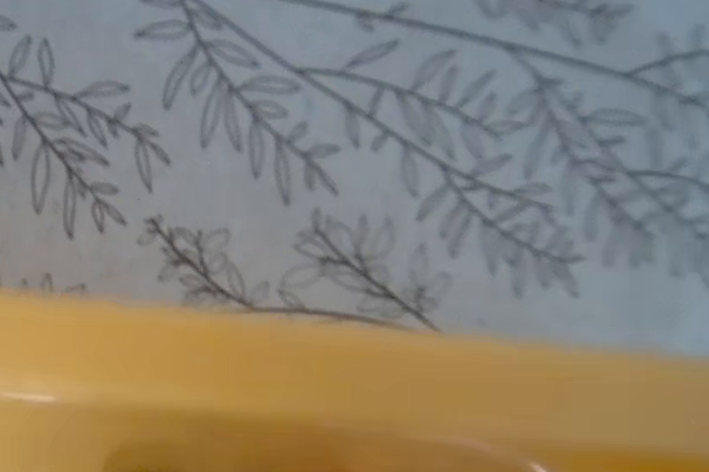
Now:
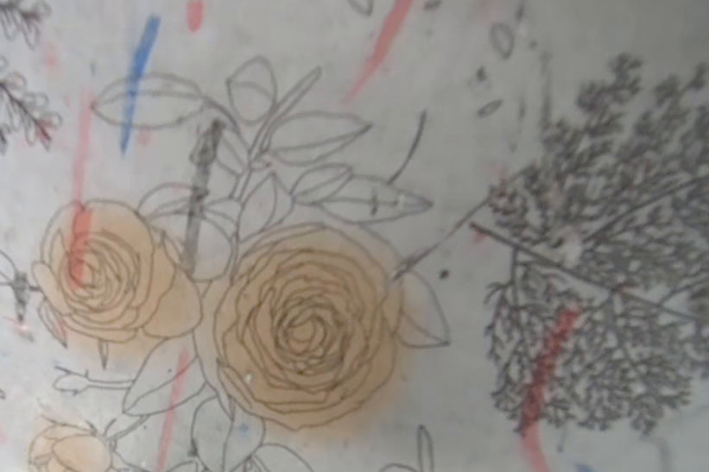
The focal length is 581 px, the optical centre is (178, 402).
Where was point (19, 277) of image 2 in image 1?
out of view
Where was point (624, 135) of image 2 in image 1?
out of view
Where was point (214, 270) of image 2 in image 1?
out of view
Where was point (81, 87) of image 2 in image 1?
out of view
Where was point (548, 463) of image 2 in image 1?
out of view
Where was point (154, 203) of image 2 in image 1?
out of view
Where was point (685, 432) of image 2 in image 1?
out of view
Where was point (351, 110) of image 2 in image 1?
out of view
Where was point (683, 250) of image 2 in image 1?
out of view
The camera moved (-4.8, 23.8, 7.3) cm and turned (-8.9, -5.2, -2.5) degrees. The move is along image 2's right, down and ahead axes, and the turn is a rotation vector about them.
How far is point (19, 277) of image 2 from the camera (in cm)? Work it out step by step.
Match in image 1: out of view, so can't triangulate
Estimated depth ≈ 12.0 cm
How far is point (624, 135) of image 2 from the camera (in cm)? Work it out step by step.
Match in image 1: out of view, so can't triangulate
Estimated depth ≈ 10.1 cm
